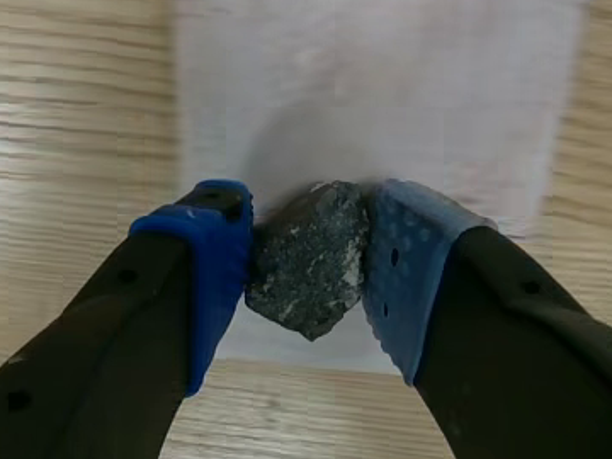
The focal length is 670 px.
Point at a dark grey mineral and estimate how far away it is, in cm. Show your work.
Location: (311, 247)
Edge pixels: (254, 248), (360, 266)
Span in pixels = √((360 − 254)² + (266 − 248)²) = 108 px
True span ≈ 2.1 cm
Distance from the camera = focal length × true span / span in pixels = 670 × 2.1 / 108 = 13.0 cm
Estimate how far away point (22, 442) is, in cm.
6.8
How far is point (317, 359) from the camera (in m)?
0.144
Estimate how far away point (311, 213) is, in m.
0.124
